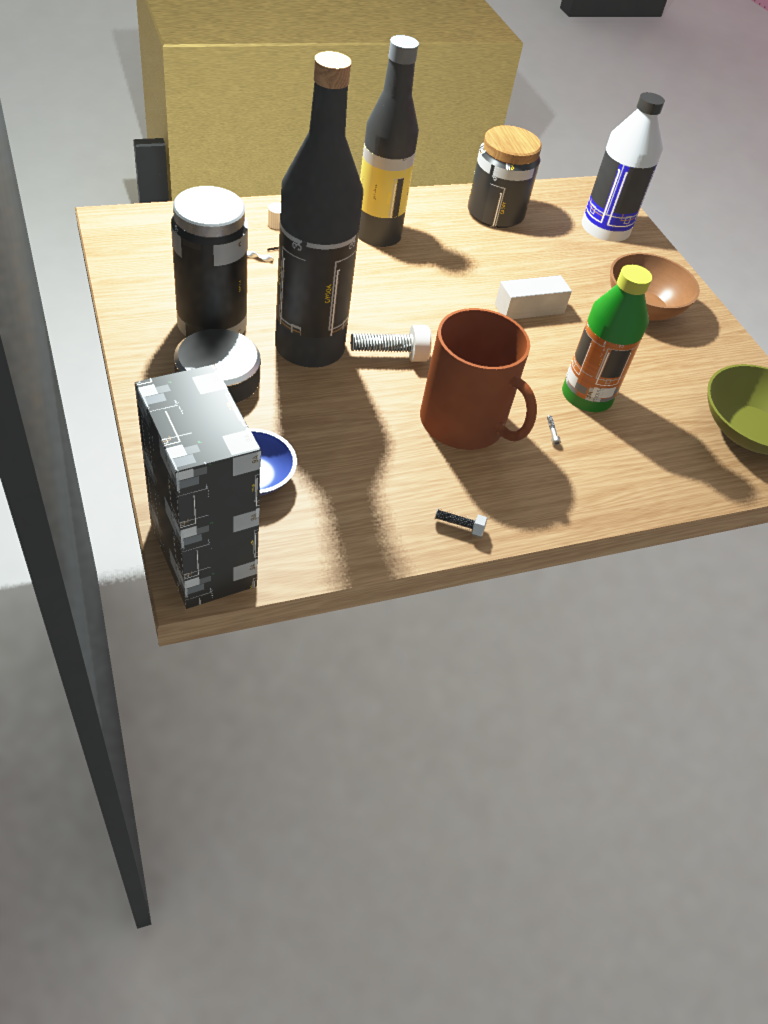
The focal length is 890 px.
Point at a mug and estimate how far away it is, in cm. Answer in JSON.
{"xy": [474, 391], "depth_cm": 83.1}
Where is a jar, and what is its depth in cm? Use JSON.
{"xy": [210, 260], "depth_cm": 85.6}
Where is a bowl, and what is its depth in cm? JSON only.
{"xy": [663, 284], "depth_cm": 109.6}
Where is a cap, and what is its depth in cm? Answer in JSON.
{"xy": [274, 215], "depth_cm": 107.8}
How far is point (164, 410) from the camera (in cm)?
63.8
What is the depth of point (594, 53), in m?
3.401
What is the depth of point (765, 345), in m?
2.335
